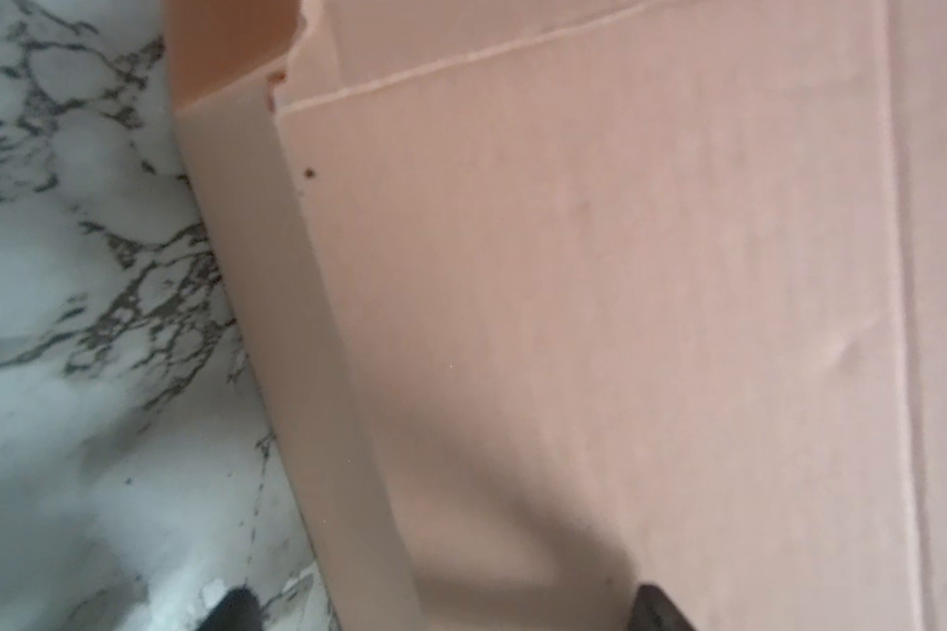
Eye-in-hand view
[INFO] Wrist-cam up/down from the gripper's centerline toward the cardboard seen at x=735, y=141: Up
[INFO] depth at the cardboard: 78 mm
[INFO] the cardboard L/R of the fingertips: Right
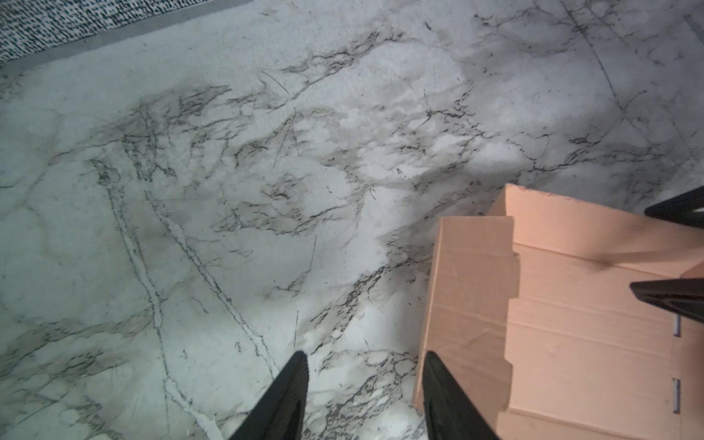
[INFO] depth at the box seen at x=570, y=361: 159 mm
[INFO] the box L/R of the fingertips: Right
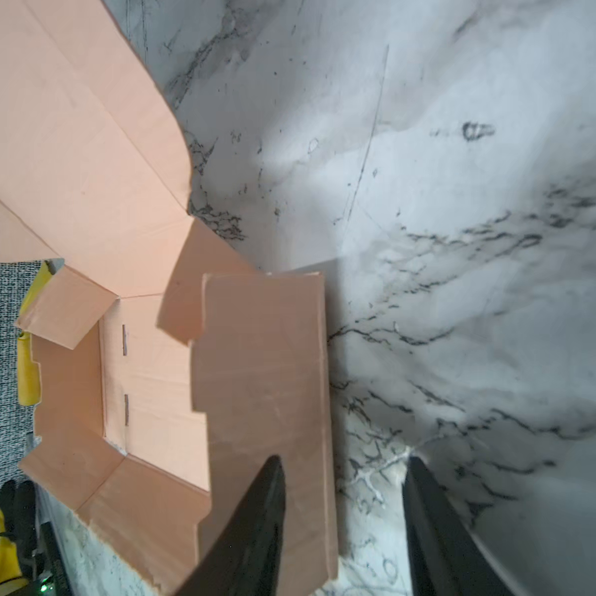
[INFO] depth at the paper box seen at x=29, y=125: 123 mm
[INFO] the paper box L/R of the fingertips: Left
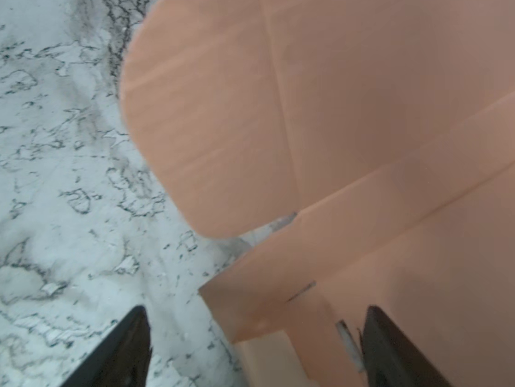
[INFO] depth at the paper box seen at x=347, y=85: 88 mm
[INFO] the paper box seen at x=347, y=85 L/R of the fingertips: Right
